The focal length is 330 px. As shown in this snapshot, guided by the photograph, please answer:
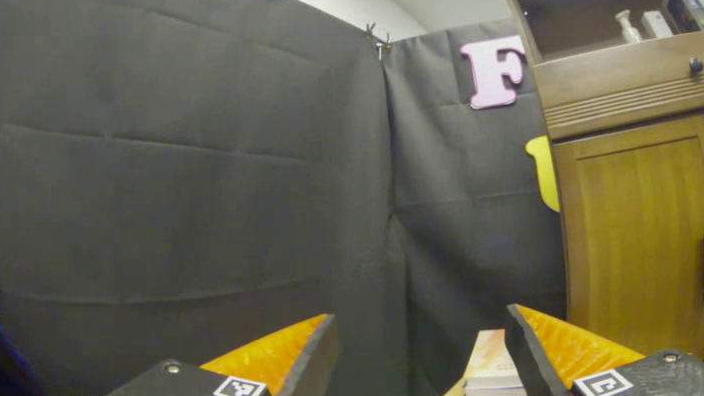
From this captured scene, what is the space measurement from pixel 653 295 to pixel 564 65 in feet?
1.226

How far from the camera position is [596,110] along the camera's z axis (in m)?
0.293

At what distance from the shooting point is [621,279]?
282 mm

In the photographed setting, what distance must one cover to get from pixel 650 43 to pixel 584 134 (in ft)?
0.599

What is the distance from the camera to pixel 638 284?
26.5 centimetres

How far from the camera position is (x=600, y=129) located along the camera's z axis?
0.969ft

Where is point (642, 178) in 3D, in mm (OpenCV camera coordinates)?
(338, -14, 260)

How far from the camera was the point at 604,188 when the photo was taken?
0.295 m

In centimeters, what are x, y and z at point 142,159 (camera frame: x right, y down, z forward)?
(-33.8, -5.4, 42.4)

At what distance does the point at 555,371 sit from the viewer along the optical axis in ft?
0.235

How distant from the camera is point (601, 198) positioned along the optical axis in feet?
0.983

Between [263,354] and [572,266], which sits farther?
[572,266]

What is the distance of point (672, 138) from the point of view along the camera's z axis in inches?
8.90

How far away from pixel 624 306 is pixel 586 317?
5.5cm

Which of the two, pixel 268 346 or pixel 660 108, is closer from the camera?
pixel 268 346

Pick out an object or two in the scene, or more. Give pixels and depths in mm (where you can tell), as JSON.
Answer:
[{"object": "shoe cabinet", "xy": [657, 196], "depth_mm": 248}, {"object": "black cloth wall", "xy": [178, 176]}]

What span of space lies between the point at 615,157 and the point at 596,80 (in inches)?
4.65
